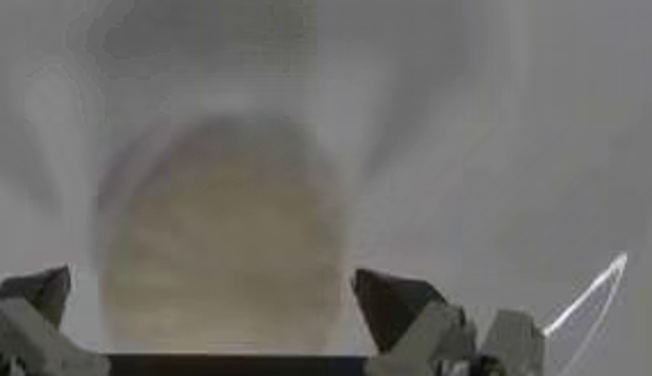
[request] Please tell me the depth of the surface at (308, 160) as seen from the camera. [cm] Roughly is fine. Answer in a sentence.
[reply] In camera coordinates, the surface at (308, 160) has a depth of 27 centimetres.
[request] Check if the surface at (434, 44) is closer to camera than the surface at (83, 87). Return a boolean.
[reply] False
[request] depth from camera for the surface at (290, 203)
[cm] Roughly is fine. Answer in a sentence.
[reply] The distance between the lens and the surface at (290, 203) is 27 centimetres.
